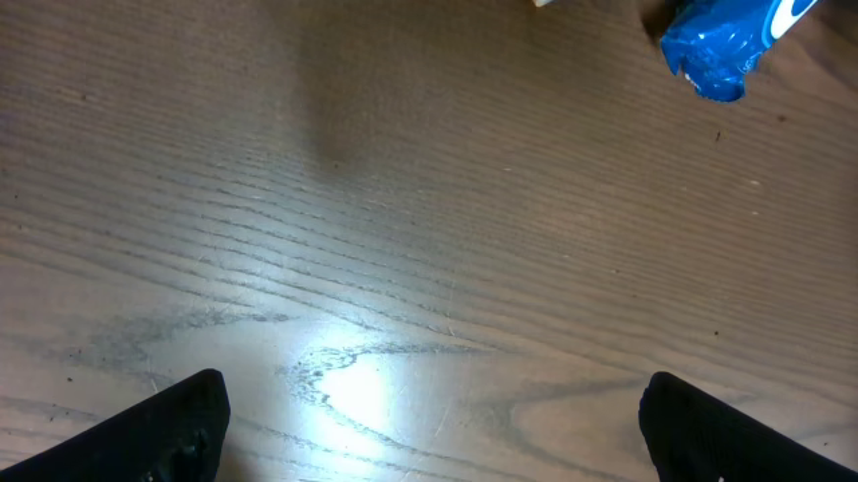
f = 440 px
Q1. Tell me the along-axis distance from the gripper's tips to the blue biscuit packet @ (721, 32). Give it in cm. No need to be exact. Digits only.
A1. 13

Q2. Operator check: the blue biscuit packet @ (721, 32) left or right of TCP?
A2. right

